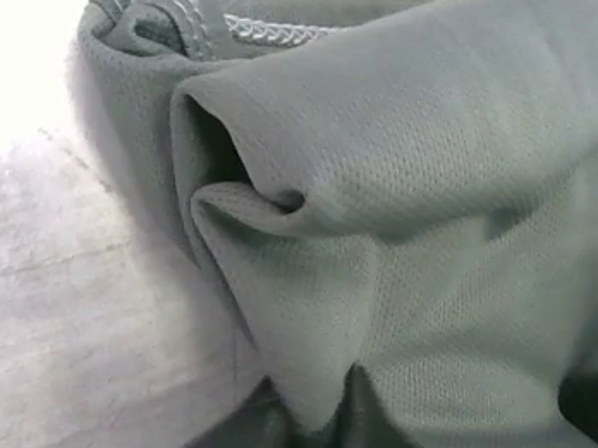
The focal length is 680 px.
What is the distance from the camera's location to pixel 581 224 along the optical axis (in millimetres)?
174

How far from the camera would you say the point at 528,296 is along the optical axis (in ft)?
0.55

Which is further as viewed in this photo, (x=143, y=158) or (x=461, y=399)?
(x=461, y=399)

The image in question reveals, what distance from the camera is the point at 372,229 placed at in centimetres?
11.9

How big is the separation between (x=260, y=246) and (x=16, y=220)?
4.2 centimetres

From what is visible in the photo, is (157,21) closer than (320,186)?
No

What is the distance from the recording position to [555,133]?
134 millimetres

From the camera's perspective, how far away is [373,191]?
111 mm

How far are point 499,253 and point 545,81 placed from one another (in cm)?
4.3

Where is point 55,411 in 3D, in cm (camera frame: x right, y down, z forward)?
(-4.4, 3.4, 12.3)

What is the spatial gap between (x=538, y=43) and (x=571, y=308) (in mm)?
76

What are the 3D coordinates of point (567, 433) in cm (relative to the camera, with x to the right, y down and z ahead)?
(7.4, 5.8, 17.7)

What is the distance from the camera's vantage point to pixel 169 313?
0.14m

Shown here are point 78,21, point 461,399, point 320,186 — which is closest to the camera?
point 320,186

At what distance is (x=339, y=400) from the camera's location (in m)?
0.13

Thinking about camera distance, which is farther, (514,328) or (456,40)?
(514,328)

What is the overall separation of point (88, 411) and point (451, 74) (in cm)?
9.1

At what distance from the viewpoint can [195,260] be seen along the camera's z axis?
135mm

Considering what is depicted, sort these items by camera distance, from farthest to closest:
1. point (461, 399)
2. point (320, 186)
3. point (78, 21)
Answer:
point (461, 399) > point (78, 21) > point (320, 186)

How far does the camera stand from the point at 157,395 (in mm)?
133

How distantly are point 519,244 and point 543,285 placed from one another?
0.052 feet

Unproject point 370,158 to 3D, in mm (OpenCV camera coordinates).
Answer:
(12, -10, 110)

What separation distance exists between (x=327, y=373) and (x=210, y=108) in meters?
0.05
